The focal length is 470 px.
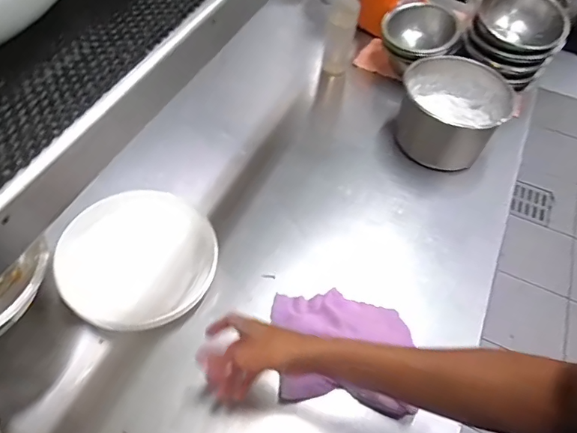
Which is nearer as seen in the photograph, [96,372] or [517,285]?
[96,372]

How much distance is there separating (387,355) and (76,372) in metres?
0.41

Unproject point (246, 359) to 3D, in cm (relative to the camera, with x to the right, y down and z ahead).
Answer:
(-4.7, 15.9, 51.6)

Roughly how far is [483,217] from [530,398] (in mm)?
430

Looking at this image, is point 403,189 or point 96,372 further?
point 403,189

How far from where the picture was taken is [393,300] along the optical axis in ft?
2.57

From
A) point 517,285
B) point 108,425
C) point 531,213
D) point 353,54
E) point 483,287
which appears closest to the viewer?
point 108,425

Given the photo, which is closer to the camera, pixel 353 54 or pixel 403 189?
pixel 403 189

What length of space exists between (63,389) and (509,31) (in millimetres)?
1039

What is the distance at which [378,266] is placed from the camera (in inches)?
30.96

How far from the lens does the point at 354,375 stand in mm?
492

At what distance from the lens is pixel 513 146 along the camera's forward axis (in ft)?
2.80

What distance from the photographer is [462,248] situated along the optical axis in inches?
31.13

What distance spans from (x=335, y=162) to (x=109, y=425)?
56.3 cm

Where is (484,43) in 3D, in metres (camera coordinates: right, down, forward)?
(0.367, -0.325, 0.879)

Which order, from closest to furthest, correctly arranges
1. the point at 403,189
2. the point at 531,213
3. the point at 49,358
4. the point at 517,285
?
the point at 49,358, the point at 403,189, the point at 517,285, the point at 531,213

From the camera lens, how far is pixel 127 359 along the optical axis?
638mm

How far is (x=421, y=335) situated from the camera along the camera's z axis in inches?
30.18

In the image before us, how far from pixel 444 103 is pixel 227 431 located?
725mm

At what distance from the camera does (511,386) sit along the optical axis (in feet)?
1.45

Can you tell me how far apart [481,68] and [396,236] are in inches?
14.87

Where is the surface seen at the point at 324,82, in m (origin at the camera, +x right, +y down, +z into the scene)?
(0.075, -0.285, 0.987)

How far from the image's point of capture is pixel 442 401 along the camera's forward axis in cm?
46.5
